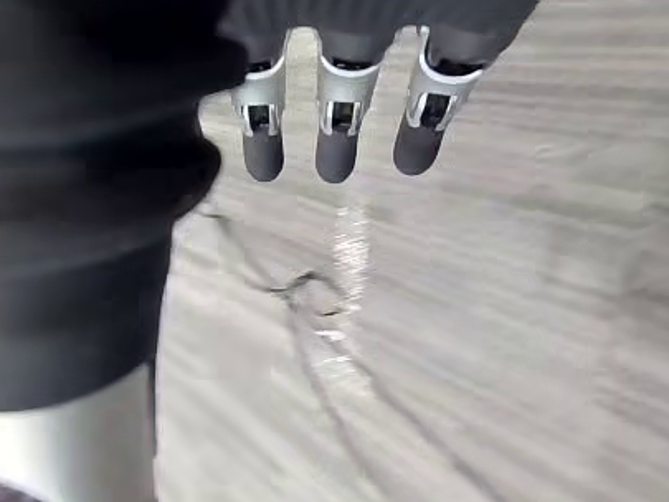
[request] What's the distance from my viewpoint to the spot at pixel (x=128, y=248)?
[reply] 0.060 m.
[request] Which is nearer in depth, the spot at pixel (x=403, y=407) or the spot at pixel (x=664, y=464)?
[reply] The spot at pixel (x=664, y=464).
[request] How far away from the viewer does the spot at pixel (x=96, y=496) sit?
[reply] 0.069 m from the camera.
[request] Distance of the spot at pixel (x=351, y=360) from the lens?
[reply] The depth is 0.877 m.
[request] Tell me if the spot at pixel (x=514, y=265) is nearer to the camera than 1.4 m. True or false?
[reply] true
